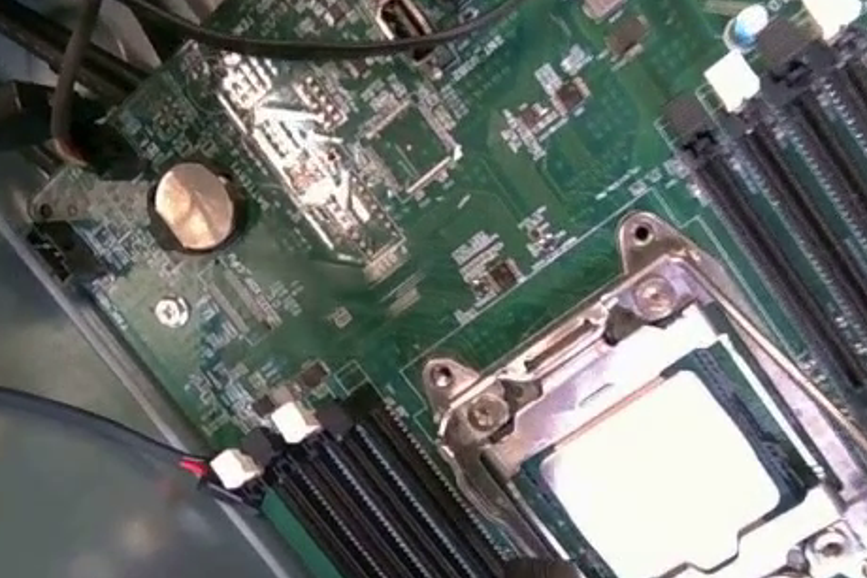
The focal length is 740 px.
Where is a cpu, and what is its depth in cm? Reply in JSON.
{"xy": [654, 477], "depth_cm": 16.9}
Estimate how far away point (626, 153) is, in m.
0.160
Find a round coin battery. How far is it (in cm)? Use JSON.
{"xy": [195, 206], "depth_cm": 17.4}
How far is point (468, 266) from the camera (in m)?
0.172
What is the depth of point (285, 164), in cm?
17.3
